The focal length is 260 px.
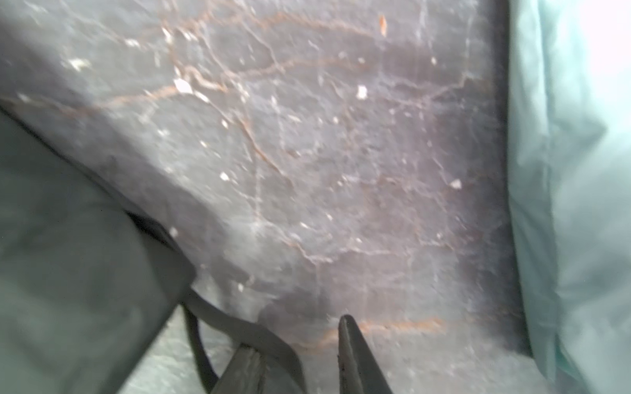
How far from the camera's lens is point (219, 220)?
0.305 ft

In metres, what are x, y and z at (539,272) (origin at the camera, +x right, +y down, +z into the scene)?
(0.085, 0.027, 0.106)

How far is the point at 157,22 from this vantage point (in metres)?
0.085

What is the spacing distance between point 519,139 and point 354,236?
6.8 cm

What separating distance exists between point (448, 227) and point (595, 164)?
46 mm

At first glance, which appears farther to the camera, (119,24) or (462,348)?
(462,348)

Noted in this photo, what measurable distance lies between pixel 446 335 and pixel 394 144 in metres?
0.080

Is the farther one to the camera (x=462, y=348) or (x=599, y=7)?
(x=462, y=348)

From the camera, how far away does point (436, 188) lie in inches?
4.41

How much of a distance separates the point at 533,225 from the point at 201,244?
123mm

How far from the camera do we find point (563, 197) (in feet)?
0.303

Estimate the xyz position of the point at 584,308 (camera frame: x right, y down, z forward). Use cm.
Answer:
(9.1, 3.6, 9.6)

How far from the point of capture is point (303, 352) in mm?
104

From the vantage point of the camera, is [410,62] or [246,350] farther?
[410,62]

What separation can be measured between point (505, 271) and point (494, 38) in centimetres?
9.3

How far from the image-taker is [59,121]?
0.261 ft

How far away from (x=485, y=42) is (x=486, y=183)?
0.178 ft

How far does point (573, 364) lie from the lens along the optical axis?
0.100m

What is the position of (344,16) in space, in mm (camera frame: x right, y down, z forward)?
(11, -63, 99)

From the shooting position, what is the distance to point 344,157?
102mm

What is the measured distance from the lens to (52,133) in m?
0.079
